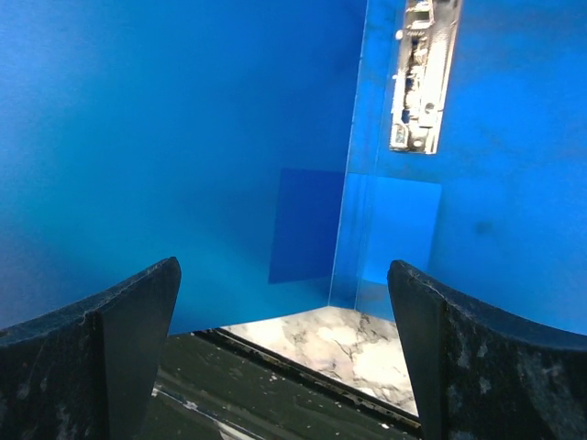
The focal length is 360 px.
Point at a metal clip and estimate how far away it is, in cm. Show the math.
Position in the image: (426, 36)
Edges: (398, 70), (446, 78)
Size in pixels = √((446 - 398)² + (78 - 70)²) = 49 px
Real size ≈ 2.9 cm
Depth = focal length × real size / size in pixels = 360 × 2.9 / 49 = 21.3 cm
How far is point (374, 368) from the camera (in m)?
0.255
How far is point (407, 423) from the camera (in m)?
0.255
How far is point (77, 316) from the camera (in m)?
0.088
